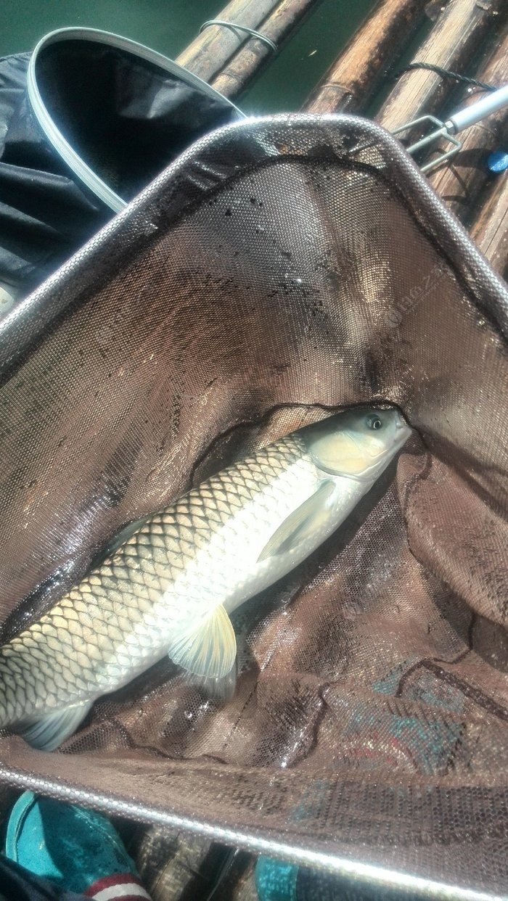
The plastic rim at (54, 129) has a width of 318 mm.
